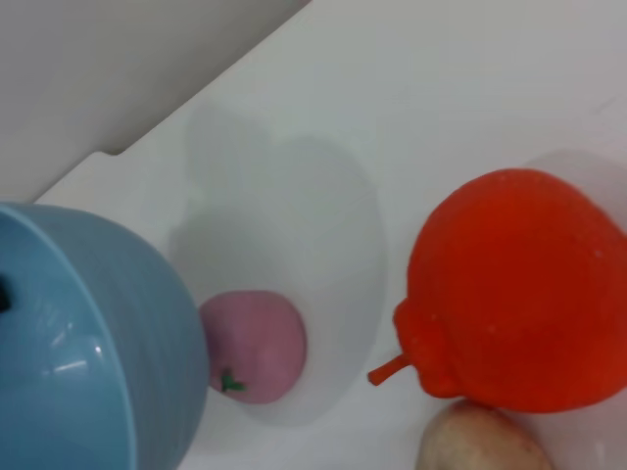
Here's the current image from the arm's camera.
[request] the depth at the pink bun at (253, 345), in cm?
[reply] 30.0 cm
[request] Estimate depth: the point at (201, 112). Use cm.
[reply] 43.5 cm
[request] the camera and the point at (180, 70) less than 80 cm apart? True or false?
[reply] true
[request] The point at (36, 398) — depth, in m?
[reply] 0.331 m
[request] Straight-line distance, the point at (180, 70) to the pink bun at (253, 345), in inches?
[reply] 10.2 in
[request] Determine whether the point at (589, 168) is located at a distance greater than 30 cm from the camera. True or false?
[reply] false
